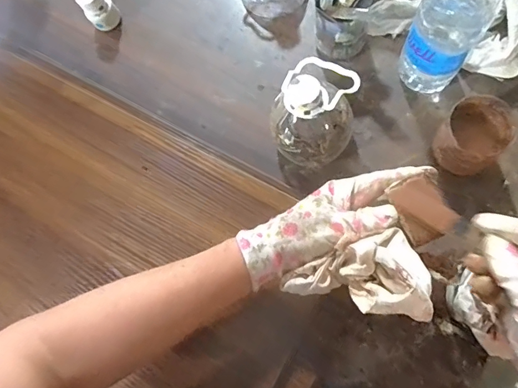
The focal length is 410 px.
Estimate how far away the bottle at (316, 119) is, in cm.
45.1
